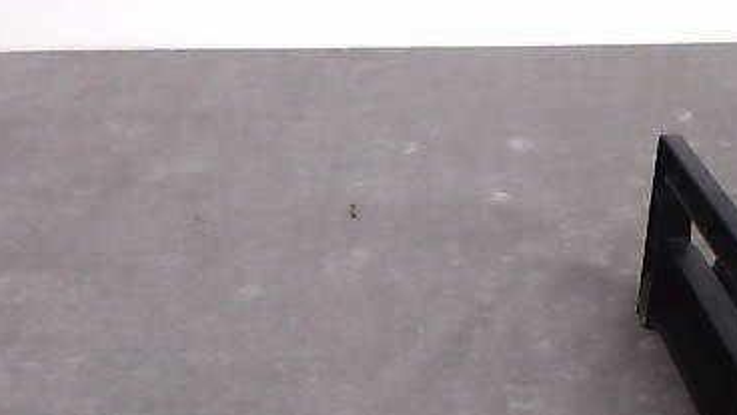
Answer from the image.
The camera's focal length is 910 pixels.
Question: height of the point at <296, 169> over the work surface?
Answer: 0.0 inches

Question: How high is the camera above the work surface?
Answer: 8.1 inches

